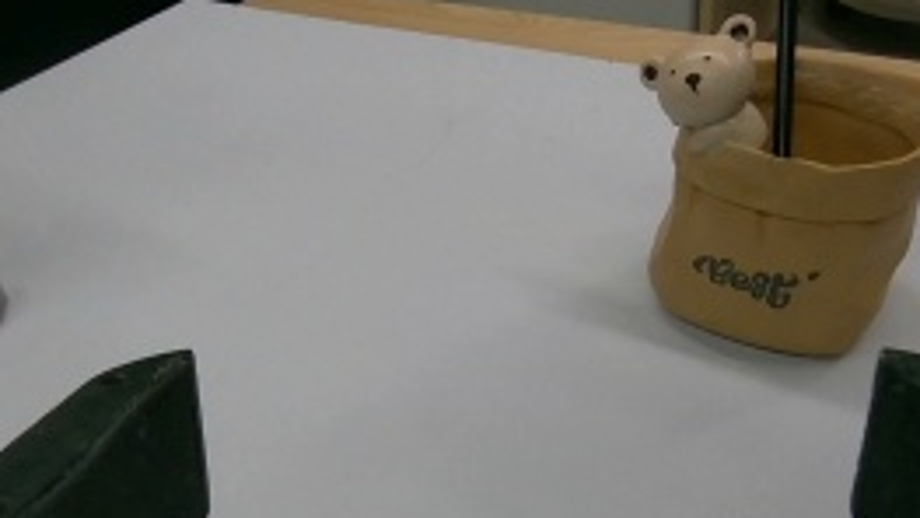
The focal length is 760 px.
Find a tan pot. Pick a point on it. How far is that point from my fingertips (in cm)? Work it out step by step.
Where the fingertips would meet: at (520, 380), depth ~ 11.2 cm
Tan pot: at (785, 236), depth ~ 22.8 cm
Forward = object depth - fingertip depth = 22.8 - 11.2 = 11.6 cm
Right of the fingertips ~ 8.9 cm
Down from the fingertips ~ -3.6 cm
Straight-line distance = sqrt(forward**2 + right**2 + down**2) = sqrt(11.6**2 + 8.9**2 + (-3.6)**2) = 15.1 cm
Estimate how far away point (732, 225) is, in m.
0.237
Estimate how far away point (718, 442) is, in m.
0.240
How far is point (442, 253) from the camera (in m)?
0.334
